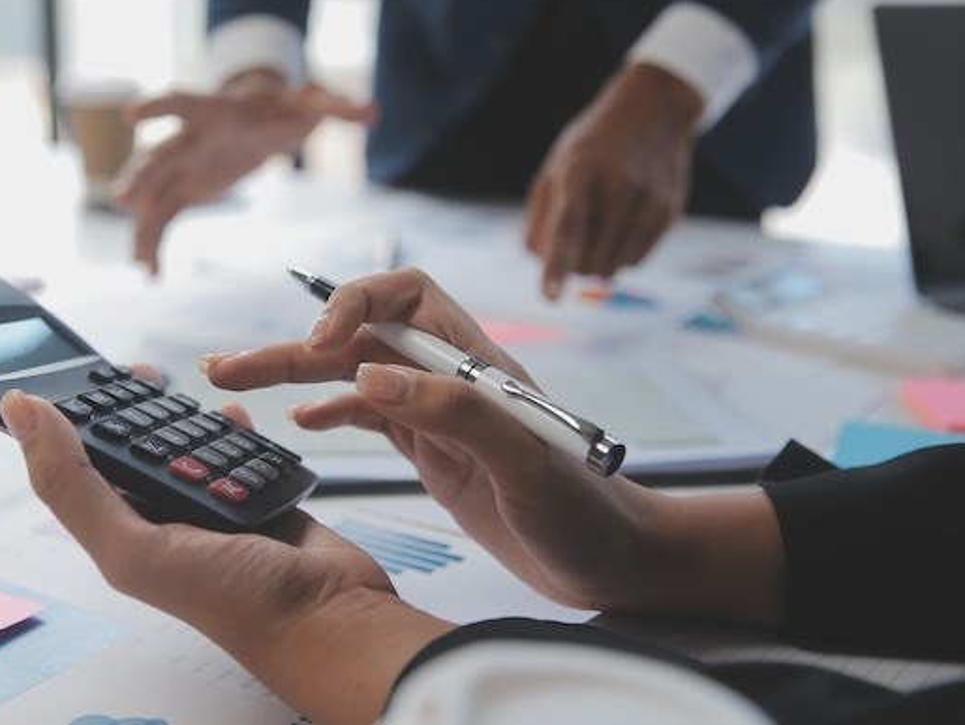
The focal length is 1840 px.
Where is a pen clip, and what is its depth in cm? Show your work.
Pixel: (577, 425)
Opposite edges: (505, 380), (620, 462)
Size in pixels = √((620 - 505)² + (462 - 380)²) = 141 px
True size ≈ 4.5 cm
Depth = focal length · true size / size in pixels = 1840 · 4.5 / 141 = 58.7 cm
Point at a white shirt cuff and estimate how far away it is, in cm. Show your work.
Pixel: (701, 55)
Opposite edges: (656, 19), (744, 89)
Size in pixels = √((744 - 656)² + (89 - 19)²) = 112 px
True size ≈ 7.1 cm
Depth = focal length · true size / size in pixels = 1840 · 7.1 / 112 = 116.6 cm
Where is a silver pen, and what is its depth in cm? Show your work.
Pixel: (494, 385)
Opposite edges: (288, 269), (618, 461)
Size in pixels = √((618 - 288)² + (461 - 269)²) = 382 px
True size ≈ 12.6 cm
Depth = focal length · true size / size in pixels = 1840 · 12.6 / 382 = 60.7 cm
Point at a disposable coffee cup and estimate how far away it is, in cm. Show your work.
Pixel: (100, 132)
Opposite edges: (96, 81), (104, 207)
Size in pixels = √((104 - 96)² + (207 - 81)²) = 126 px
True size ≈ 9.1 cm
Depth = focal length · true size / size in pixels = 1840 · 9.1 / 126 = 132.9 cm
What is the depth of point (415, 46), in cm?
141.9
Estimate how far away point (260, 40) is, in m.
1.279
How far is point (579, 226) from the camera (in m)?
1.046
